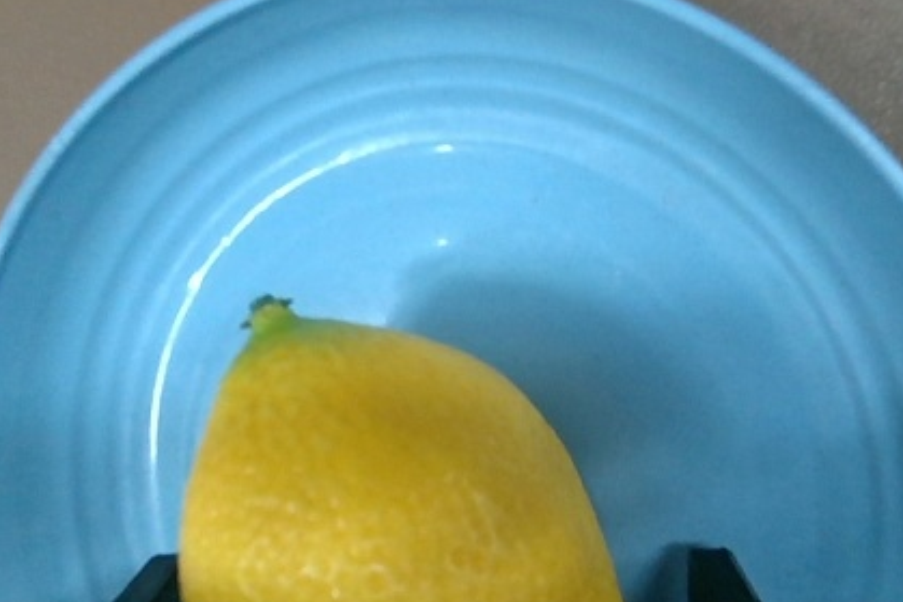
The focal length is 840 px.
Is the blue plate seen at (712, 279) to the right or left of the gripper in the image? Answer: right
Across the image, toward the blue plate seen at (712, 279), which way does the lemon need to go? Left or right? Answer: right
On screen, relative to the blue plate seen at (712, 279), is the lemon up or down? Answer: down
